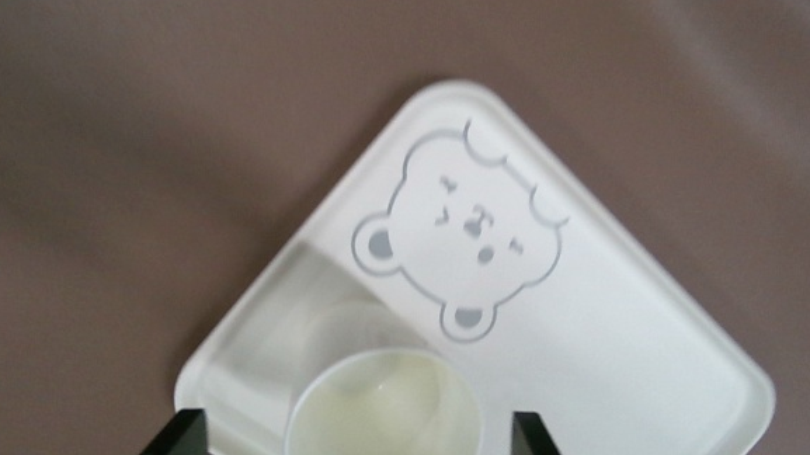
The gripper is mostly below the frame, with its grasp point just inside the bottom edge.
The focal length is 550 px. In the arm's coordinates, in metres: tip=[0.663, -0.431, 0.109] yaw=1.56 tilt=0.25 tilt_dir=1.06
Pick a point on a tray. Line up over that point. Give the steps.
Tray: pixel (459, 225)
Where the gripper would land: (326, 328)
Error right in the image ≈ 0.072 m
Error up in the image ≈ 0.043 m
Image right, in the arm's axes = (cos(yaw), sin(yaw)) = (cos(1.56), sin(1.56)) = (0.011, 1.000)
Image up, in the arm's axes = (-sin(yaw), cos(yaw)) = (-1.000, 0.011)
Move = error right * image right + error up * image up = 0.072 * (0.011, 1.000) + 0.043 * (-1.000, 0.011) = (-0.042, 0.072) m
Target = tip + move = (0.663, -0.431) + (-0.042, 0.072) = (0.621, -0.359) m
Distance to move = sqrt((-0.042)^2 + 0.072^2) = 0.083 m
Lined up to begin with (within 0.02 m)? 0.083 >= 0.02, so no
